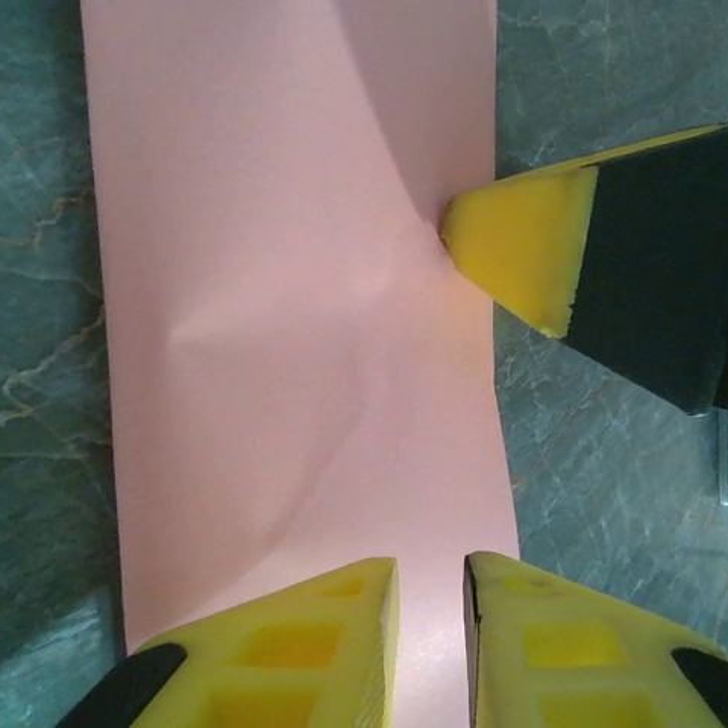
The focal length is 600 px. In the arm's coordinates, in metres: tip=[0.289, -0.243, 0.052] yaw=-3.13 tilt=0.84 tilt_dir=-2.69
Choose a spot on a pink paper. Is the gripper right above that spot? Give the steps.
Pink paper: at (305, 420)
Going straight down, the gripper lands at: (292, 518)
Offset right in the picture ~ 0.004 m
Offset up in the picture ~ 0.020 m
Picture right, in the arm's axes = (cos(yaw), sin(yaw)) = (cos(-3.13), sin(-3.13)) = (-1.000, -0.012)
Picture up, in the arm's axes = (-sin(yaw), cos(yaw)) = (0.012, -1.000)
Move = offset right * picture right + offset up * picture up = 0.004 * (-1.000, -0.012) + 0.020 * (0.012, -1.000) = (-0.004, -0.020) m
Goal = tip + move = (0.289, -0.243) + (-0.004, -0.020) = (0.285, -0.263) m
Distance to move = sqrt((-0.004)**2 + (-0.020)**2) = 0.02040 m
Lined up (within 0.02 m)? 0.02040 >= 0.02, so no
